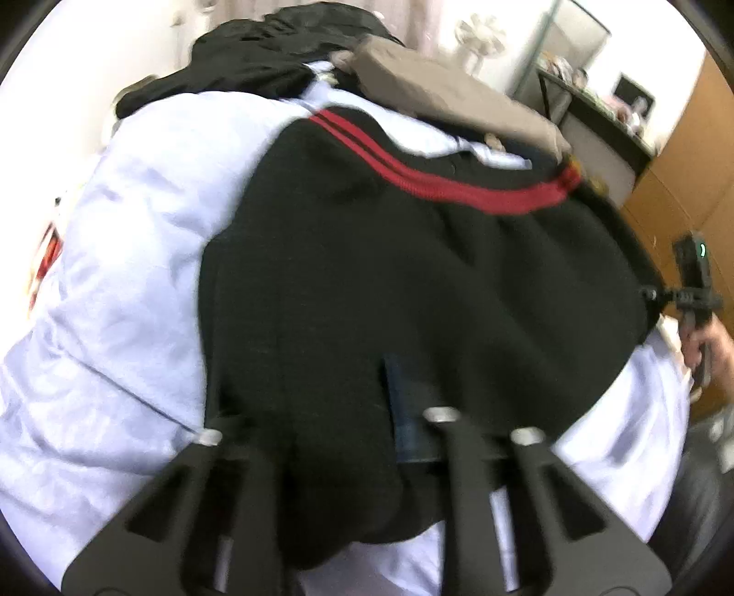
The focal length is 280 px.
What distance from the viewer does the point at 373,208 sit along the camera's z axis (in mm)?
197

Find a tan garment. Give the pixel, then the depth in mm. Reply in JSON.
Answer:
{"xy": [440, 105], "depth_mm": 401}

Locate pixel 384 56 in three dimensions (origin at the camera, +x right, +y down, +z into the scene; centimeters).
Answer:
(3.3, -41.8, 35.8)

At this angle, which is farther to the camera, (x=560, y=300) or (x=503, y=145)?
(x=503, y=145)

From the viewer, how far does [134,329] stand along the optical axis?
4.67 inches

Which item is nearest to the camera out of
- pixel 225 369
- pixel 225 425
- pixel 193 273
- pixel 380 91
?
pixel 225 425

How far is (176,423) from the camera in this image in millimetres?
116

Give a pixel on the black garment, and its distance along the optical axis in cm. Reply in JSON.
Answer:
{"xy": [413, 284], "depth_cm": 16.6}

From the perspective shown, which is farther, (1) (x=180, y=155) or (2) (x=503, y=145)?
(2) (x=503, y=145)

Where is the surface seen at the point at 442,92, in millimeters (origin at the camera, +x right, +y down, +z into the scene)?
(138, -367, 399)

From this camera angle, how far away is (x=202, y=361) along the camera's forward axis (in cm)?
13.8

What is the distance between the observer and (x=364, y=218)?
187 millimetres

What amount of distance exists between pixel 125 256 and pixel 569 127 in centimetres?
254.7

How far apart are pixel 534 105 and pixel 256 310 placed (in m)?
2.33

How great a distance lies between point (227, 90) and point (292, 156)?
218 millimetres

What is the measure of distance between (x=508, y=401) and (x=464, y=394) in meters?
0.03

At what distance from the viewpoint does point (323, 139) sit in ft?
0.65

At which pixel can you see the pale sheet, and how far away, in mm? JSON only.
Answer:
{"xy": [137, 238], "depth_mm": 135}

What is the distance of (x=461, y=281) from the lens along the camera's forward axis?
17.0 cm

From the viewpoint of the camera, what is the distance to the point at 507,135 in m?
0.44
